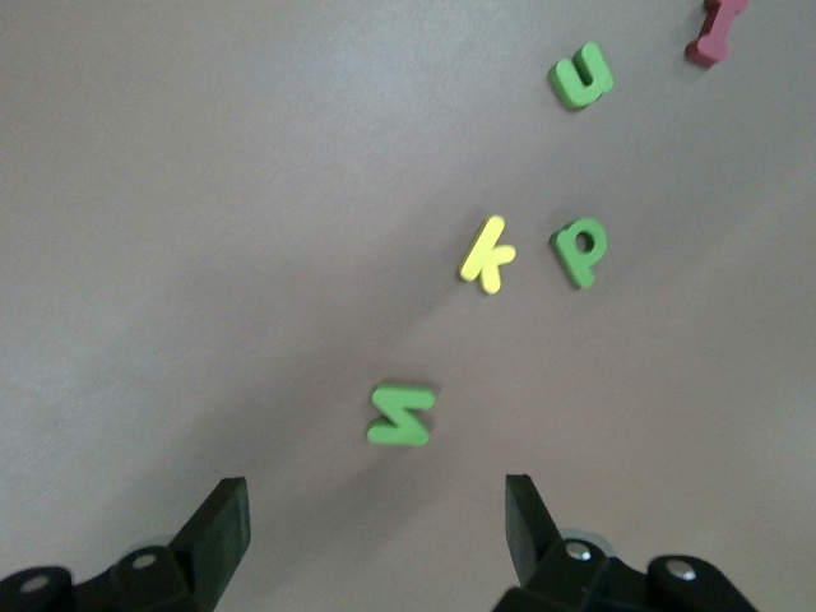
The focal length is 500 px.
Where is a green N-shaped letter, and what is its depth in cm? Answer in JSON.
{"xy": [402, 416], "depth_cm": 25.2}
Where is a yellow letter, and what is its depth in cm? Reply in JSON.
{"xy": [485, 254], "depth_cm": 24.0}
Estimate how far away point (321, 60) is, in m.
0.221
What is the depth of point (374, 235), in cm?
23.9
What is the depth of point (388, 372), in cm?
25.4
